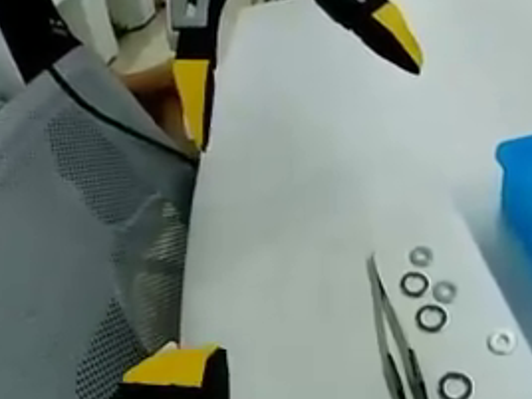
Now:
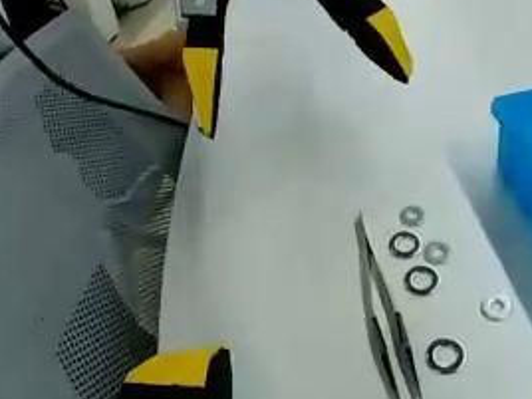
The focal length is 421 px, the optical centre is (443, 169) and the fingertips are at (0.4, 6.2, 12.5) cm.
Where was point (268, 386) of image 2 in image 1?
out of view
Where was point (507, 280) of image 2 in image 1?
[511, 317]
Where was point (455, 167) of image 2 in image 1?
[461, 210]
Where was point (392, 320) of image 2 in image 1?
[405, 356]
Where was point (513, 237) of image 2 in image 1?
[517, 276]
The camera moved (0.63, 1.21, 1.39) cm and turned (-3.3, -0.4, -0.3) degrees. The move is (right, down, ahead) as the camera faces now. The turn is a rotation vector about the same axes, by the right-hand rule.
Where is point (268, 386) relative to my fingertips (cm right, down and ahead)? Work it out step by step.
In image 1: out of view, so can't triangulate
Depth by eye ≈ 17.3 cm
Right of the camera ≈ -8.5 cm
Down from the camera ≈ 10.6 cm
Offset = (right, down, depth) - fingertips = (-8.5, 10.6, 17.3) - (0.4, 6.2, 12.5) = (-8.9, 4.4, 4.8) cm
Would the fingertips close on that exact spot? no
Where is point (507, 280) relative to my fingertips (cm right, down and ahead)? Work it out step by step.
In image 1: (511, 317)
Lens distortion: too large to triangulate
Depth by eye ≈ 22.4 cm
Right of the camera ≈ 3.5 cm
Down from the camera ≈ 6.1 cm
Offset = (right, down, depth) - fingertips = (3.5, 6.1, 22.4) - (0.4, 6.2, 12.5) = (3.1, -0.1, 9.9) cm
Would the fingertips close on that exact spot? no
